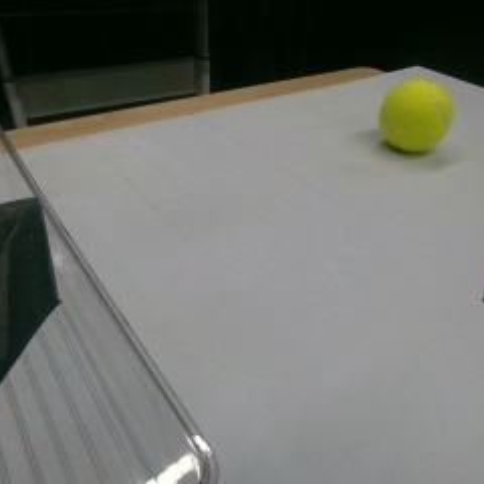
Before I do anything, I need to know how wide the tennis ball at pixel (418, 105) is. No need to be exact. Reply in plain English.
I'd estimate 6 centimetres.
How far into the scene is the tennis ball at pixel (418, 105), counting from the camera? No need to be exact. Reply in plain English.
About 38 centimetres from the camera.
